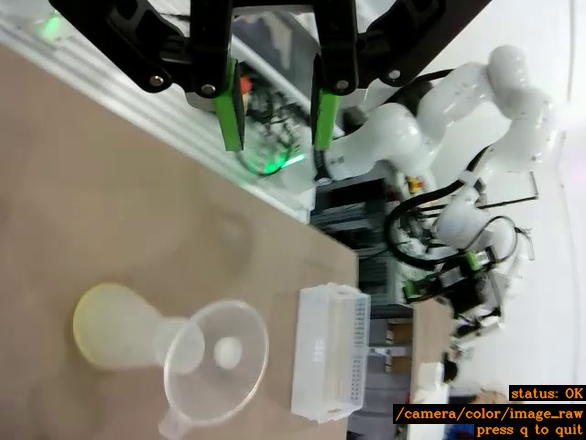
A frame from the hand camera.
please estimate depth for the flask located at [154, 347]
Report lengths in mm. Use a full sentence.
The estimated depth of the flask located at [154, 347] from the camera is 247 mm.
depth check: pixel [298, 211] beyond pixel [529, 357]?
no
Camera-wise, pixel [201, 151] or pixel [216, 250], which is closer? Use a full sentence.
Between pixel [201, 151] and pixel [216, 250], the one that comes first in depth is pixel [216, 250].
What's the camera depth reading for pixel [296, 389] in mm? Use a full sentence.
Relative to the camera, pixel [296, 389] sits at a depth of 613 mm.
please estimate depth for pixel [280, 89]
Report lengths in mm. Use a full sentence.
From the viewpoint of this photo, pixel [280, 89] is 922 mm away.
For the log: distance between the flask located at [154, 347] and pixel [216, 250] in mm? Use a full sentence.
The real-world distance between the flask located at [154, 347] and pixel [216, 250] is approximately 280 mm.
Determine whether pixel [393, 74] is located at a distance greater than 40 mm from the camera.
yes
